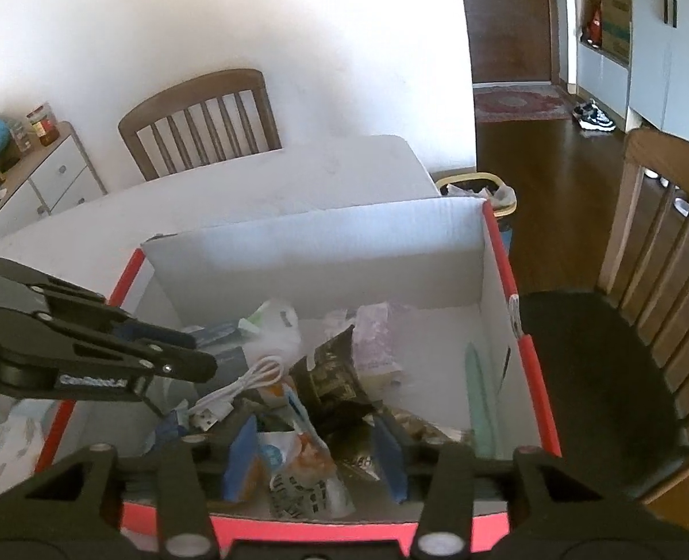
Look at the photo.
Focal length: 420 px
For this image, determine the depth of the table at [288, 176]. Around 58.2 cm.
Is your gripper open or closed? The gripper at the bottom of the view is open, with a gap between its two fingers.
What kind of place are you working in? You are in a room of what looks like a home, with a white table, wooden chairs and a dark floor.
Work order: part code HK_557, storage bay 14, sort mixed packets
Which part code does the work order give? The work order gives part code HK_557.
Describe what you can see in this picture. A white box with red edges holds a mix of packets, a coiled white cable and a long green item, with robot grippers reaching in from the left and bottom and a table and wooden chairs behind it.
